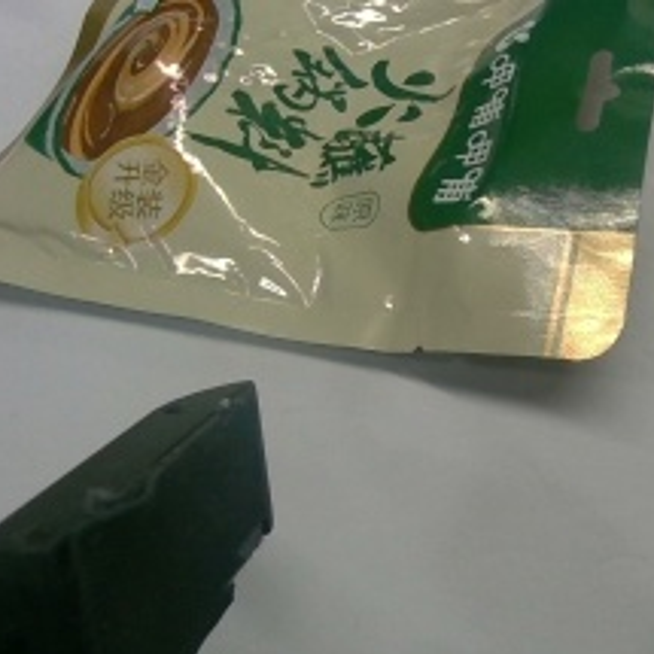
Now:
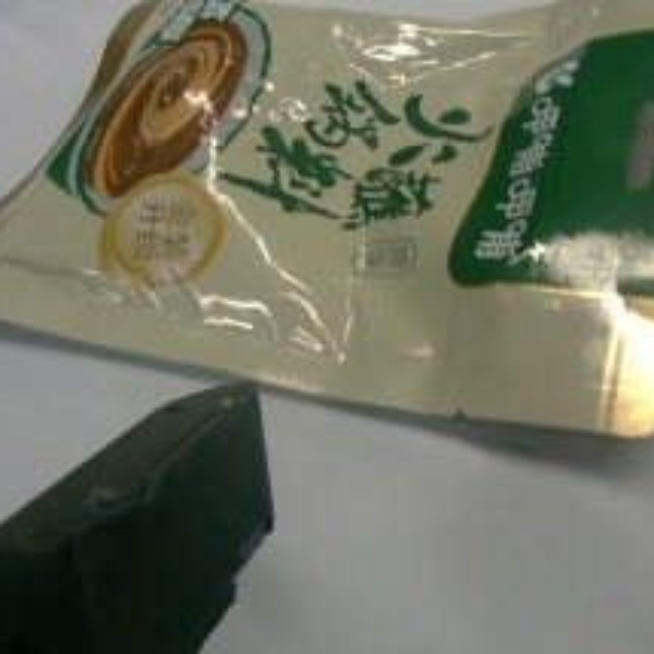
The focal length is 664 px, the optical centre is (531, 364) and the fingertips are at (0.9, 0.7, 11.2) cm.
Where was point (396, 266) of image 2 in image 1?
[362, 218]
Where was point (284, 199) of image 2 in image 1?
[255, 158]
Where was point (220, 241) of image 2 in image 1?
[192, 199]
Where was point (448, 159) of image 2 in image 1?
[412, 118]
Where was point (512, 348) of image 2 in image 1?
[466, 284]
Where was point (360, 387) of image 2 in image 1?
[326, 331]
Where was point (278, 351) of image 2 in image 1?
[249, 300]
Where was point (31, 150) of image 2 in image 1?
[12, 122]
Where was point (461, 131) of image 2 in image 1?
[424, 92]
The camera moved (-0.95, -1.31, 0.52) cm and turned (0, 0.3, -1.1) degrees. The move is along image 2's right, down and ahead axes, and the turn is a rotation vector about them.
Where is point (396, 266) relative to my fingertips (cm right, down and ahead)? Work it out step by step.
Same point in image 1: (362, 218)
Lens distortion: small
Without the rotation = (362, 218) rotated by (0, -0.3, 1.1) degrees = (361, 215)
Shift in y = 215 - 266 = -51 px
Pixels from centre = 215 - 364 = -149 px
Depth = (focal length * move down - pixels from centre * move ahead) / shift = (664 * (-1.31) - (-149) * 0.52) / (-51) = (-869.84 - (-77.48)) / (-51) = -792.36 / (-51) = 15.5 cm
Right of the camera = (x - centre x) * depth / focal length = (396 - 531) * 15.5 / 664 = -3.2 cm
Down from the camera = (y - centre y) * depth / focal length = (266 - 364) * 15.5 / 664 = -2.3 cm
From the fingertips = (right, down, depth) - fingertips = (-3.2, -2.3, 15.5) - (0.9, 0.7, 11.2) = (-4.1, -3.0, 4.3) cm
Is that point where the fingertips would close? no
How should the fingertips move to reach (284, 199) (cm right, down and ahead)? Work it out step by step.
Same point in image 1: (255, 158)
Lens distortion: small
Without the rotation = (255, 158) rotated by (0, -0.3, 1.1) degrees = (255, 152)
Shift in y = 152 - 199 = -47 px
Pixels from centre = 152 - 364 = -212 px
Depth = (focal length * move down - pixels from centre * move ahead) / shift = (664 * (-1.31) - (-212) * 0.52) / (-47) = (-869.84 - (-110.24)) / (-47) = -759.6 / (-47) = 16.2 cm
Right of the camera = (x - centre x) * depth / focal length = (284 - 531) * 16.2 / 664 = -6.0 cm
Down from the camera = (y - centre y) * depth / focal length = (199 - 364) * 16.2 / 664 = -4.0 cm
From the fingertips = (right, down, depth) - fingertips = (-6.0, -4.0, 16.2) - (0.9, 0.7, 11.2) = (-6.9, -4.7, 5.0) cm
Is that point where the fingertips would close? no
